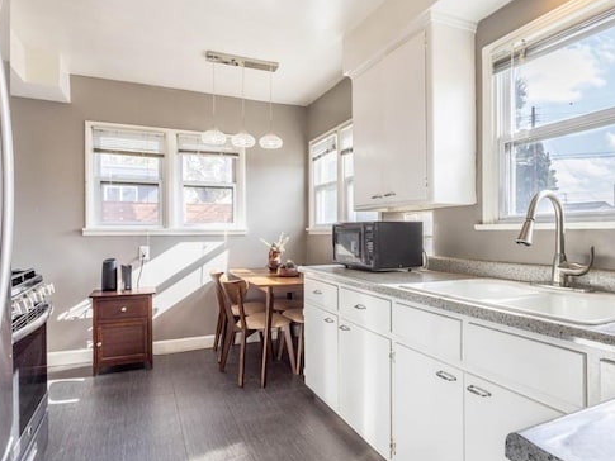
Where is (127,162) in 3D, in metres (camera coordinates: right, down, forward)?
(-1.74, -0.66, 3.91)

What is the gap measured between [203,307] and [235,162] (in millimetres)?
1564

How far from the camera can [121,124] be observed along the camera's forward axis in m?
3.83

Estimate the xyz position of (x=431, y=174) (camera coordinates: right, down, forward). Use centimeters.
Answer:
(69, -31, 216)

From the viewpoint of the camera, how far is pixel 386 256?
92.9 inches

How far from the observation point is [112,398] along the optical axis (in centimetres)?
285

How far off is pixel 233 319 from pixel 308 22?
2321 mm

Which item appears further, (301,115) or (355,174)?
(301,115)

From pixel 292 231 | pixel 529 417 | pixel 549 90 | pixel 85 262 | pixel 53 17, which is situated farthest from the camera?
pixel 292 231

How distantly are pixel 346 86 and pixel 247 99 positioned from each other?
47.3 inches

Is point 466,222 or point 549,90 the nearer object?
point 549,90

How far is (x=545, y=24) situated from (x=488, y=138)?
587 mm

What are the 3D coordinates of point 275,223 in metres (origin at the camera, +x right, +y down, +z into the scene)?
(-0.35, -0.08, 4.40)

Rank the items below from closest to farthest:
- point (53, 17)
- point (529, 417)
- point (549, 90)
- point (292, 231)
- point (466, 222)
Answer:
point (529, 417), point (549, 90), point (466, 222), point (53, 17), point (292, 231)

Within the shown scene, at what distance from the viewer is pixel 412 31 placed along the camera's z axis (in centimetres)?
228

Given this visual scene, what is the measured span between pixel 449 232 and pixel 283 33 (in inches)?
72.9

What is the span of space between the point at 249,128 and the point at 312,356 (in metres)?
2.65

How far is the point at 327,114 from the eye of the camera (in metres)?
4.02

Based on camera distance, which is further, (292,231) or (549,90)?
(292,231)

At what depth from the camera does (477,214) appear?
7.38 ft

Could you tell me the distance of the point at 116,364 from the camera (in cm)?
334

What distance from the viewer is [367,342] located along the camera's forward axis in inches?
78.3

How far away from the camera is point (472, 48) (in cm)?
224
